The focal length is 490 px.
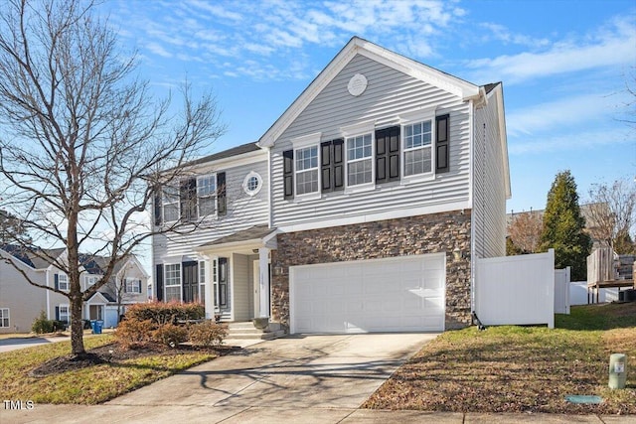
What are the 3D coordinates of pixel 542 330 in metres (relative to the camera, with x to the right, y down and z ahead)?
(5.39, 2.85, 11.68)

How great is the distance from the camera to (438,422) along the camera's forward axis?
6266mm

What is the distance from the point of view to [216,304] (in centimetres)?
1734

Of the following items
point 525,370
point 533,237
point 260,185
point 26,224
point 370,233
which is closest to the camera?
point 525,370

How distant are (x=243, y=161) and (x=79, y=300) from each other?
7533mm

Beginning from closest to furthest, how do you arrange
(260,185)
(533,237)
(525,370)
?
(525,370), (260,185), (533,237)

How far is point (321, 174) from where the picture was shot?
15328 mm

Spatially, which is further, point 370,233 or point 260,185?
point 260,185

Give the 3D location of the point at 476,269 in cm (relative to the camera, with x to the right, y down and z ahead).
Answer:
(421, 153, 1288)

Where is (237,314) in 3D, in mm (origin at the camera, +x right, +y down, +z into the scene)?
(-2845, 3596, 17047)

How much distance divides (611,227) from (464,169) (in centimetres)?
2528

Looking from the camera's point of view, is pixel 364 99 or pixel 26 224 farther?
pixel 364 99

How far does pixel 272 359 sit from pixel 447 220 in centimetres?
590

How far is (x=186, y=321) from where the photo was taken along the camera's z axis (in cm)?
1512

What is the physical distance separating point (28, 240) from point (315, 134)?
27.8 feet

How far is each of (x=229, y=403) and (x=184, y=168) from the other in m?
7.68

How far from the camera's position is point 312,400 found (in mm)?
7949

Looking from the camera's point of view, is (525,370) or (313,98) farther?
(313,98)

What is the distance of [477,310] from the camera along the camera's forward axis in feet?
41.9

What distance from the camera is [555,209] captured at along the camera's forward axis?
1160 inches

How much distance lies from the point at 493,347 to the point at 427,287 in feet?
11.8

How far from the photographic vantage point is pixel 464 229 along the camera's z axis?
12.9 m

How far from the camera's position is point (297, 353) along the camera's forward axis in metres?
11.8
